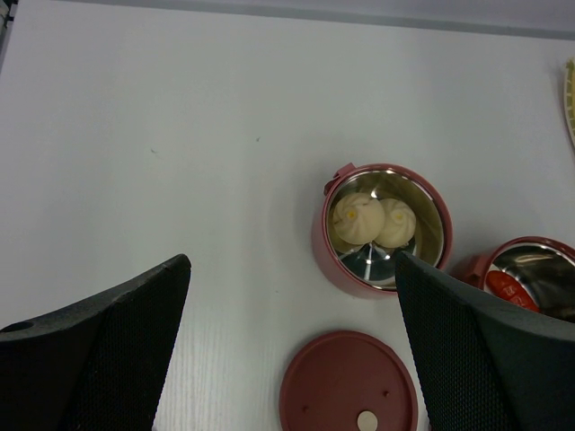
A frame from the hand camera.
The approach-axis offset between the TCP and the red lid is 3 cm.
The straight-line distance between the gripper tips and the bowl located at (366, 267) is 28 cm.
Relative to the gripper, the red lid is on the right.
